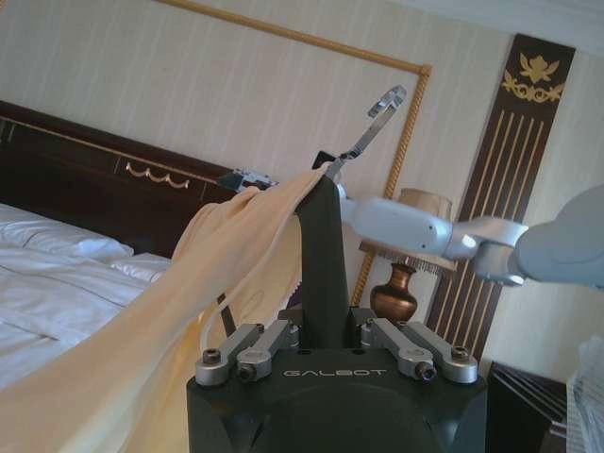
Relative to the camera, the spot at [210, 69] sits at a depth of 1.98 metres.
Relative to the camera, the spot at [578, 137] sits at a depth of 1.87 metres.
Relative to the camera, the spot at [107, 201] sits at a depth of 1.94 metres.
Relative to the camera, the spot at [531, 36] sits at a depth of 1.89 metres.
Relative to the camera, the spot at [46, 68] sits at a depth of 2.02 metres.
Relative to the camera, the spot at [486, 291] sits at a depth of 1.86 metres.
